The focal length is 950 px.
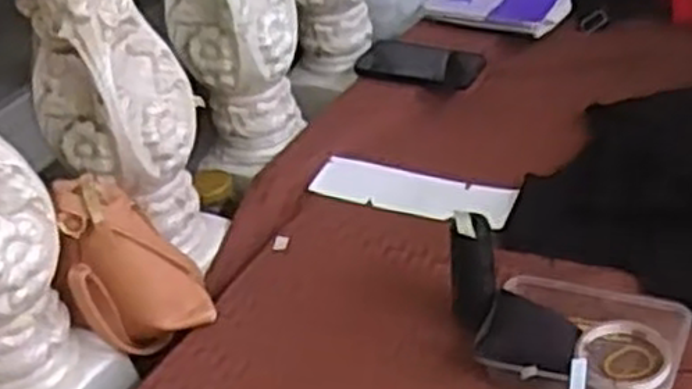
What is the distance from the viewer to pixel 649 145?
106.3 cm

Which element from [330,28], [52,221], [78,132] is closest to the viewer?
[52,221]

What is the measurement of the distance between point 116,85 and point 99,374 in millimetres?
267

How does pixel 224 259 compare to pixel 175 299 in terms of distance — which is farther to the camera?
pixel 224 259

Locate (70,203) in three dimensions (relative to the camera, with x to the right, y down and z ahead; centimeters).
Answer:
(-23.6, 0.9, 85.2)

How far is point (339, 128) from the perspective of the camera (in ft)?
3.799

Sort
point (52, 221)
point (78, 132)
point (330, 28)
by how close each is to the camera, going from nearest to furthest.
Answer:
point (52, 221), point (78, 132), point (330, 28)

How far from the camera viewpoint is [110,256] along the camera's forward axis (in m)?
0.859

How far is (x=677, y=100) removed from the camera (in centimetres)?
114.2

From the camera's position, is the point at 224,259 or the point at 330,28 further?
the point at 330,28

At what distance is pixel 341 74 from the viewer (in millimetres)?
1280

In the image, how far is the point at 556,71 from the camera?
1204 mm

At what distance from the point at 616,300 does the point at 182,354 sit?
408mm

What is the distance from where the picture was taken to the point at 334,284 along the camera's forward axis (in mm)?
944

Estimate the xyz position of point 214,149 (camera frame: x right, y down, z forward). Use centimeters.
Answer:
(-15.4, -5.3, 116.5)

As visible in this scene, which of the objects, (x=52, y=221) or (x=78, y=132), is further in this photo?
(x=78, y=132)

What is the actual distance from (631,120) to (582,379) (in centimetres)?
45.4

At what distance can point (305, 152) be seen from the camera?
1.134 meters

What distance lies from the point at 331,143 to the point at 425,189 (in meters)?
0.142

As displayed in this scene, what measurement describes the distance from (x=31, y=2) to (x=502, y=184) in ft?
1.642

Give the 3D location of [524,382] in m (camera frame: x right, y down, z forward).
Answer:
(0.153, 0.161, 0.796)

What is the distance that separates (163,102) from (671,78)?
62.7cm

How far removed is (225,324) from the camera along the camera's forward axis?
0.924 m
